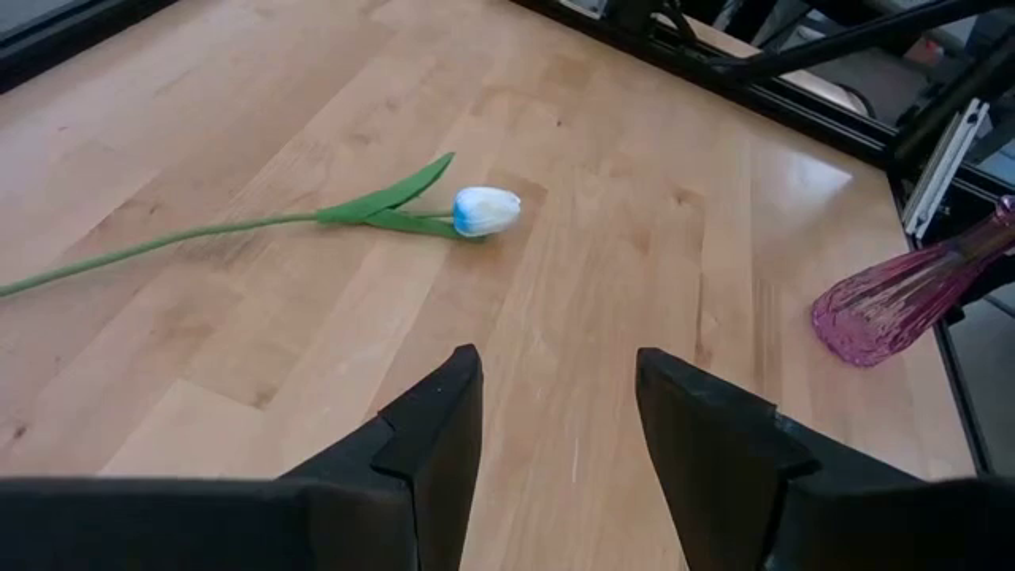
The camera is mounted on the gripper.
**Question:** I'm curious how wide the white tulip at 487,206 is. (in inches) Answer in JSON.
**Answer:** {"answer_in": 1.2}

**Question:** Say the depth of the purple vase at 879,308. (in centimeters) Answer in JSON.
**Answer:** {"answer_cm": 38.0}

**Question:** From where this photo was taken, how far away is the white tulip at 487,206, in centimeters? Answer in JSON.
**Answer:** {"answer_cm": 34.6}

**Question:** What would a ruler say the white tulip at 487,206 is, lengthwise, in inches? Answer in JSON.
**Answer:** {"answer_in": 1.8}

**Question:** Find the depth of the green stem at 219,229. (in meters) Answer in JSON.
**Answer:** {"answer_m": 0.314}

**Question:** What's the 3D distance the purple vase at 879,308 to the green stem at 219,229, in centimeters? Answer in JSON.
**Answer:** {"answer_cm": 46.2}

